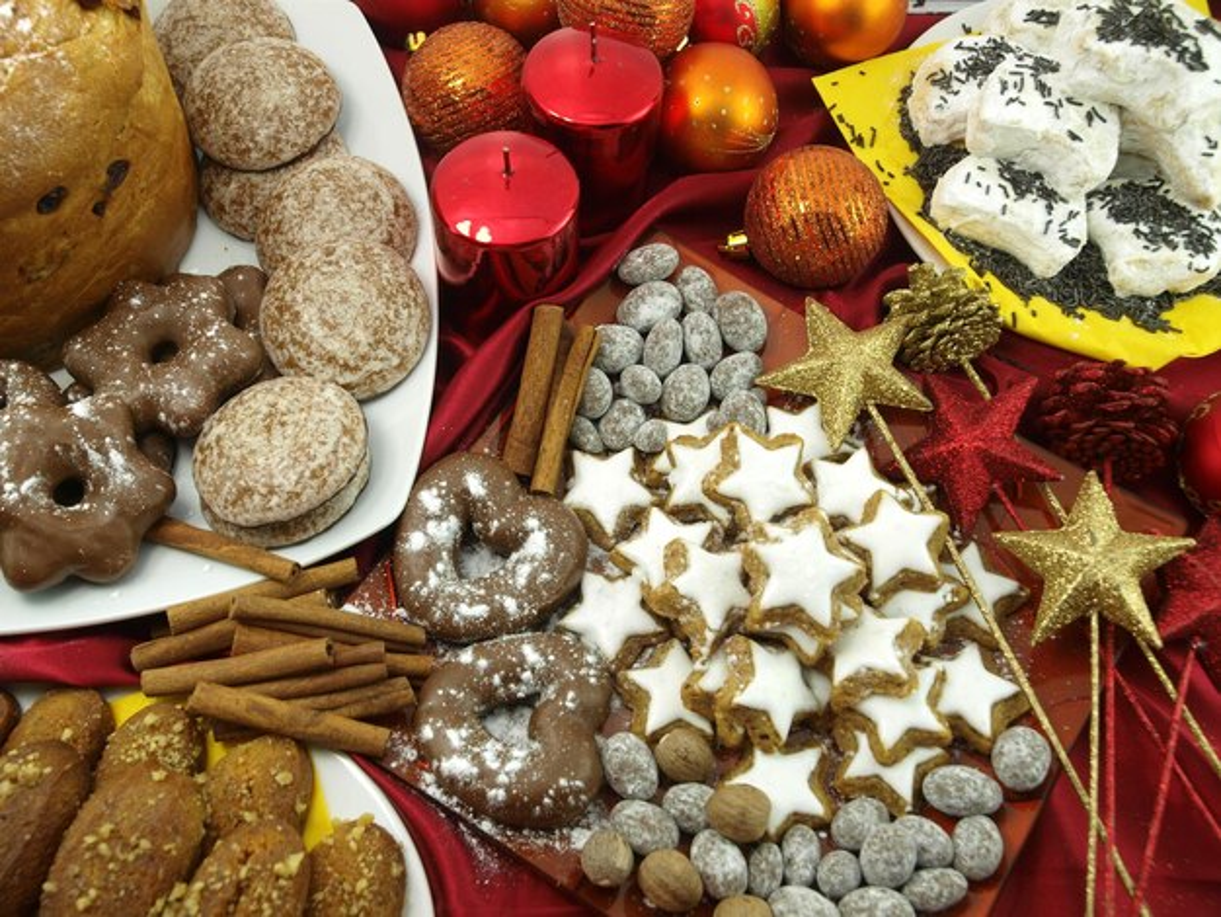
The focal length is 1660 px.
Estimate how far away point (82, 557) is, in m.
0.600
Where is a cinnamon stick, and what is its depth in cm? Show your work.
Location: (287, 718)
Edges: (192, 695), (387, 744)
Apparent span = √((387 - 192)² + (744 - 695)²) = 201 px
Real span ≈ 7.2 cm
Distance = focal length × real span / apparent span = 1660 × 7.2 / 201 = 59.5 cm
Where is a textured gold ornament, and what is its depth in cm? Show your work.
Location: (1093, 566)
Edges: (997, 537), (1140, 580)
Apparent span = √((1140 - 997)² + (580 - 537)²) = 149 px
Real span ≈ 5.4 cm
Distance = focal length × real span / apparent span = 1660 × 5.4 / 149 = 60.2 cm
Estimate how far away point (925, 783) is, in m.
0.585
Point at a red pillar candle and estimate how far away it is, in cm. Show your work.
Location: (597, 114)
Edges: (574, 30), (625, 213)
Apparent span = √((625 - 574)² + (213 - 30)²) = 190 px
Real span ≈ 7.9 cm
Distance = focal length × real span / apparent span = 1660 × 7.9 / 190 = 69.0 cm
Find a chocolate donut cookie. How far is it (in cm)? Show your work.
Location: (166, 352)
Edges: (63, 354), (262, 352)
Apparent span = √((262 - 63)² + (354 - 352)²) = 199 px
Real span ≈ 7.8 cm
Distance = focal length × real span / apparent span = 1660 × 7.8 / 199 = 65.1 cm
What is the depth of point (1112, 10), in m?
0.667
